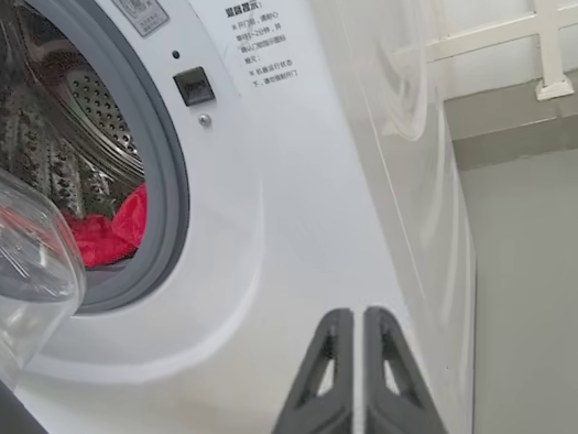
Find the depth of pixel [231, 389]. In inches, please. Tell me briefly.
Around 19.3 inches.
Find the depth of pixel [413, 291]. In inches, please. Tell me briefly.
Around 16.3 inches.
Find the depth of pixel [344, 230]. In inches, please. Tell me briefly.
Around 14.5 inches.
